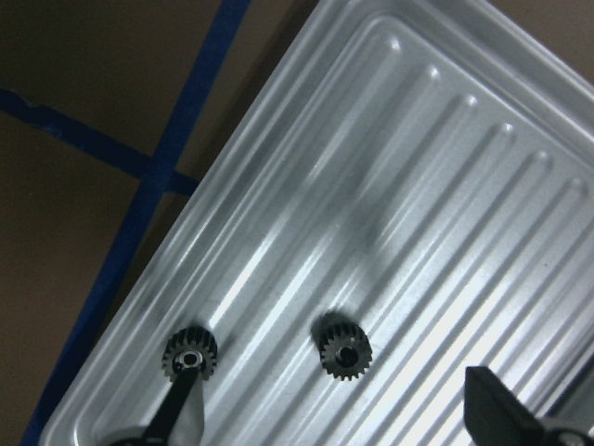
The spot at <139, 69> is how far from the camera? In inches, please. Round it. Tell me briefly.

Depth: 7 inches.

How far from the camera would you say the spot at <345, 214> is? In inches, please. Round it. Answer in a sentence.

The camera is 7 inches from the spot at <345, 214>.

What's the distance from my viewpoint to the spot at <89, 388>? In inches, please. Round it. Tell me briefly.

About 7 inches from the camera.

